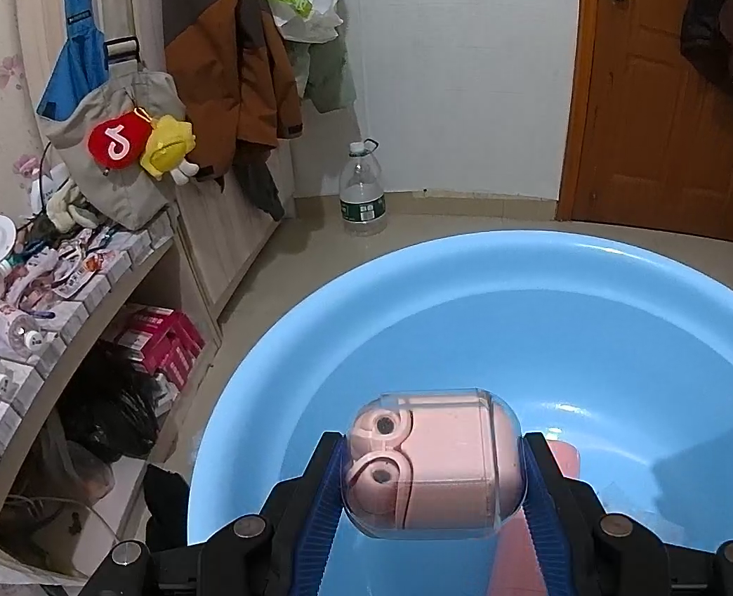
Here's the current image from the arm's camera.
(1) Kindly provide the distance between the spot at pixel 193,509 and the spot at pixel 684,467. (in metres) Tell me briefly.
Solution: approx 0.230 m
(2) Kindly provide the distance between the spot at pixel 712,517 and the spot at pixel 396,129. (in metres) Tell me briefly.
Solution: About 1.482 m.
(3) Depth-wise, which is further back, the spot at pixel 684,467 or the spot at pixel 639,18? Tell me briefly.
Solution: The spot at pixel 639,18, I'd say.
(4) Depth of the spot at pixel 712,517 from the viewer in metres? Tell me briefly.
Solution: About 0.141 m from the camera.
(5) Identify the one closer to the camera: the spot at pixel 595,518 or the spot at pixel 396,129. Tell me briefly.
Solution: Going with the spot at pixel 595,518.
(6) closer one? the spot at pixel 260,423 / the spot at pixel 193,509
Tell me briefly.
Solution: Looks like the spot at pixel 193,509.
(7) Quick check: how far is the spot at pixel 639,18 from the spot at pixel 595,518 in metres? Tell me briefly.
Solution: Around 1.545 m.
